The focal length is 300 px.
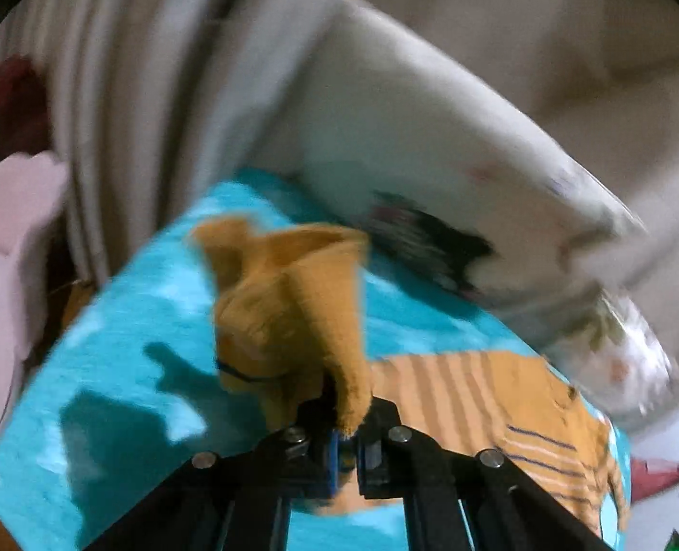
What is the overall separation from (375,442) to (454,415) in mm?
235

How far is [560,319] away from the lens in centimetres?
41.2

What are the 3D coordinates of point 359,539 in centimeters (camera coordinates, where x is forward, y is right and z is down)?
(16.0, 1.4, 20.3)

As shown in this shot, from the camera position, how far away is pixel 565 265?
282 millimetres

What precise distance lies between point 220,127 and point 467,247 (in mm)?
293

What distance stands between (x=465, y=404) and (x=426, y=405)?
0.05 meters

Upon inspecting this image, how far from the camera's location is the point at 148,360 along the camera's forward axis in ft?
0.59

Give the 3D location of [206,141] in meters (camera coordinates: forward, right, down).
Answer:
(0.275, -0.145, -0.147)

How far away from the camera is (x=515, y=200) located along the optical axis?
0.748 ft

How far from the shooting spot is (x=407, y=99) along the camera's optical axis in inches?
8.26

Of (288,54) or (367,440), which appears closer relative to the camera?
(367,440)

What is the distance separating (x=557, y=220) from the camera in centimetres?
22.2

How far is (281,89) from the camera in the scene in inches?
10.97

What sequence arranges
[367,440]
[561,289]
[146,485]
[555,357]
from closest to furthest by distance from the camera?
[367,440]
[146,485]
[561,289]
[555,357]

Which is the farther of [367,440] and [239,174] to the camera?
[239,174]

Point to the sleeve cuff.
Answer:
[298,312]

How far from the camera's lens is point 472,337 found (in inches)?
14.16

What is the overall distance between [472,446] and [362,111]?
1.130ft
